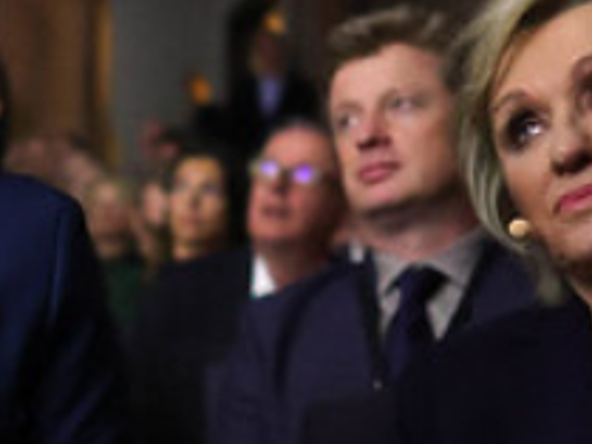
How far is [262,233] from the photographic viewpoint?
4.33 m

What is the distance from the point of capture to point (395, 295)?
3278 mm

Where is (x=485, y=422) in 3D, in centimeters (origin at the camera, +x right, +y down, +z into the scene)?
(16, 18, 197)

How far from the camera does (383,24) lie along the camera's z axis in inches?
134

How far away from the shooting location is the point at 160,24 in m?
14.4

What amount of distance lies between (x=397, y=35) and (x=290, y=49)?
791 cm

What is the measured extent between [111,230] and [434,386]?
4502 mm

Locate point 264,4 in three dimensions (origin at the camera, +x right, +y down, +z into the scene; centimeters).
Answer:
(-19, -132, 1320)

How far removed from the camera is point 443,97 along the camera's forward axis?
131 inches

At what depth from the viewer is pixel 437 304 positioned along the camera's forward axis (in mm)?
3165

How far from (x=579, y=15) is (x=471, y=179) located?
21 centimetres

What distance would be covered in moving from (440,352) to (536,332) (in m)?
0.09

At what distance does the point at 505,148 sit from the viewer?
2.07 metres

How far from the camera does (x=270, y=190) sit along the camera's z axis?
4320mm

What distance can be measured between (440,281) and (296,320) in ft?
0.75

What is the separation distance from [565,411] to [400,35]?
153 centimetres

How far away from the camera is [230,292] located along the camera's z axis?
4.19m

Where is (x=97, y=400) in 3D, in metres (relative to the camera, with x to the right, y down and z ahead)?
(-0.15, 0.14, 1.66)
